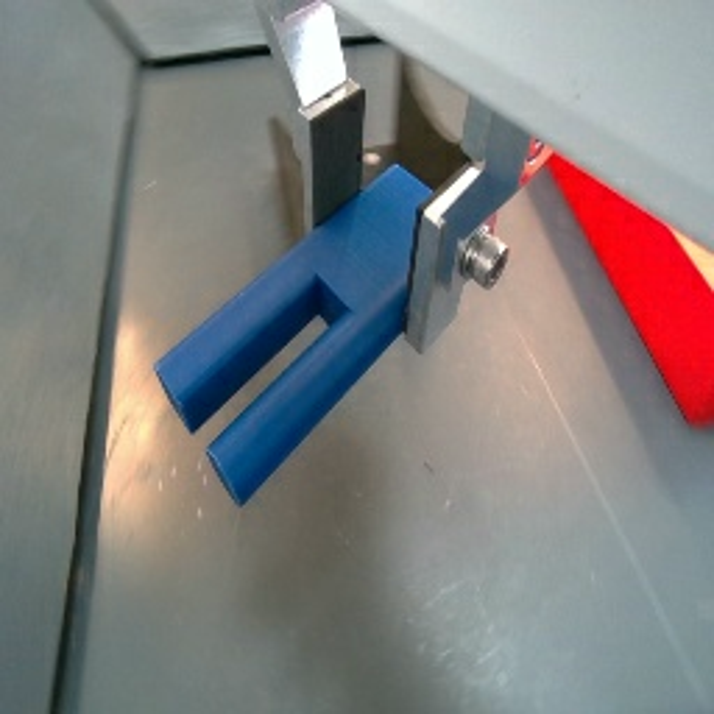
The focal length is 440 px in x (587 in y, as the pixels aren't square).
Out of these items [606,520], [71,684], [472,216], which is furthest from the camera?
[606,520]

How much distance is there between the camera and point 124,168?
13.95 inches

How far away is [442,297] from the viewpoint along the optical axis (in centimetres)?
13.3

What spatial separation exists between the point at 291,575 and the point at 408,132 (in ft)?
0.81

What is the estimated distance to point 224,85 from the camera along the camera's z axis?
1.410ft

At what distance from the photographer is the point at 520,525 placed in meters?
0.21

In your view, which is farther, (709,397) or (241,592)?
(709,397)

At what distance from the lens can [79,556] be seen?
0.20 meters

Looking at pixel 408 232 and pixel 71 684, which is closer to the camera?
pixel 408 232

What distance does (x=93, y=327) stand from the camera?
253mm

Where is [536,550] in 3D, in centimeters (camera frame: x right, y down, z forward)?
(8.8, 6.7, 20.3)

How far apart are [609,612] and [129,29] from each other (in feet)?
1.75

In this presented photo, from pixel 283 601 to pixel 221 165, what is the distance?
272mm

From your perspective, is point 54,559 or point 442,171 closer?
point 54,559

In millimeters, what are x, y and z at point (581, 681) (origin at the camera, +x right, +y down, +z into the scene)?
(95, 99, 176)

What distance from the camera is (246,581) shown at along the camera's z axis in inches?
7.70

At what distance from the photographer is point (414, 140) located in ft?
1.04

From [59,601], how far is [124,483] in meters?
0.05

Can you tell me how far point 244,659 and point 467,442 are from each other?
5.23 inches

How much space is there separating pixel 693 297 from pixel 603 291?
0.06m

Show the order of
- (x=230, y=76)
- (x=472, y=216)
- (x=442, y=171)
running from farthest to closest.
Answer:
(x=230, y=76), (x=442, y=171), (x=472, y=216)

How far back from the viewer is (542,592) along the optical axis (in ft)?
0.64

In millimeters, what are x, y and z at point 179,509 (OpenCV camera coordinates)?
(-82, 55, 212)
